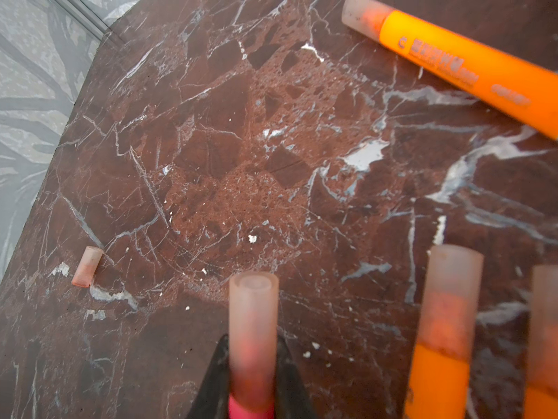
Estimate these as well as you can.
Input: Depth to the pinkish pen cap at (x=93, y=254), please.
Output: 23.6 centimetres
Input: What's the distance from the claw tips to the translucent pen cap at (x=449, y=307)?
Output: 7.4 centimetres
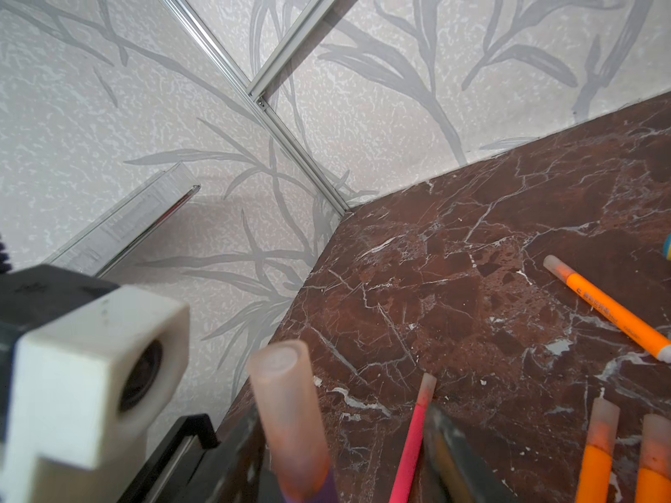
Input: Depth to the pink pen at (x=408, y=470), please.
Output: 28.2 centimetres
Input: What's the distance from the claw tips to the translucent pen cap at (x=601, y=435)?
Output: 23.9 centimetres
